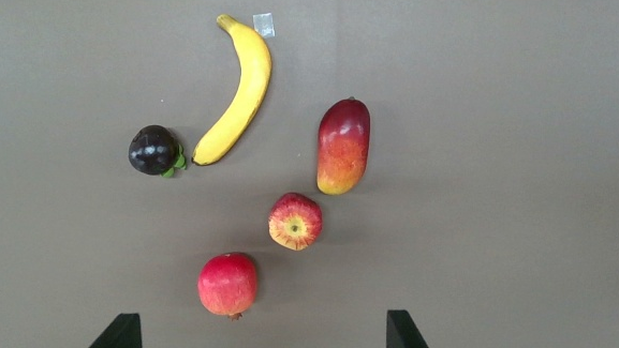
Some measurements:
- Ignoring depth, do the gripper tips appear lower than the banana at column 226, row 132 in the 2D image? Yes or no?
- Yes.
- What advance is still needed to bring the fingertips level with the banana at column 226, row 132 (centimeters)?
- I'd say 35.8 cm.
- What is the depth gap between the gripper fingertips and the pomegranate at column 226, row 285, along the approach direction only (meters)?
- Still 0.347 m.
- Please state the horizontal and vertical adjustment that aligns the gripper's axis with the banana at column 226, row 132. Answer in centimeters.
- Shift 7.2 cm left and 7.1 cm up.
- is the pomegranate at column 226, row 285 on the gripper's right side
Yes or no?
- no
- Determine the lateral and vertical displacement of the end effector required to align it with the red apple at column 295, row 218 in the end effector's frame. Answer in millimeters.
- It's 13 mm right and 35 mm down.
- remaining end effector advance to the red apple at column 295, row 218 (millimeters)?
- 341 mm in the pointing direction.
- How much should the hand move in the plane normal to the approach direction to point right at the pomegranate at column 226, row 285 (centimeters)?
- Move 7.3 cm left and 12.1 cm down.
